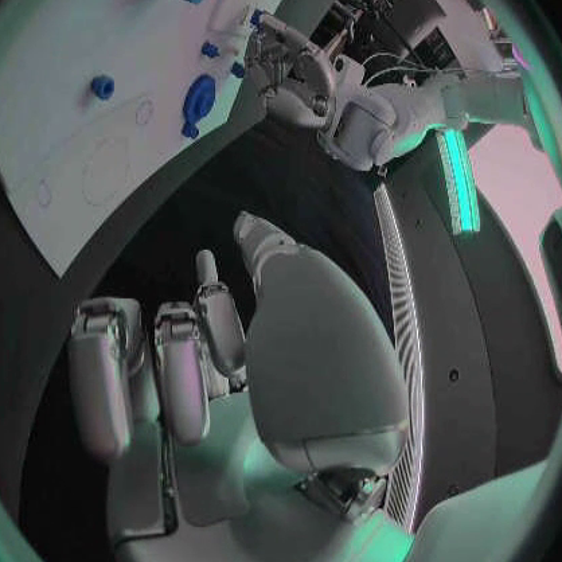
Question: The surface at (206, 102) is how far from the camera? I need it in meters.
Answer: 0.197 meters

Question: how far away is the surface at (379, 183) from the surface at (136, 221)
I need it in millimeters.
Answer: 3430 millimeters

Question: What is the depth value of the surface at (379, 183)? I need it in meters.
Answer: 2.759 meters

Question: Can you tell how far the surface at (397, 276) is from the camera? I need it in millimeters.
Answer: 1763 millimeters

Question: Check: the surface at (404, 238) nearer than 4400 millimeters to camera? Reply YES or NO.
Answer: YES

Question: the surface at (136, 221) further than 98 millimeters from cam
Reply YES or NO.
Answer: YES

